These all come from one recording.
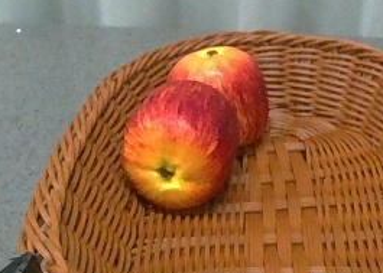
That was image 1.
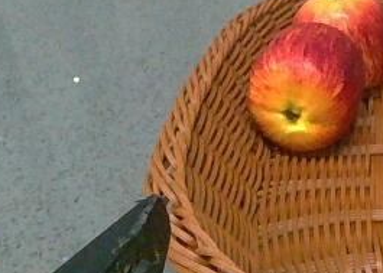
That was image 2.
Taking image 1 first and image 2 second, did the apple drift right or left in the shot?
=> right
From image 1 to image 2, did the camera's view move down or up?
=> down
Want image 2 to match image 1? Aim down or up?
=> up
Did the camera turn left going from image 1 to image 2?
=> yes
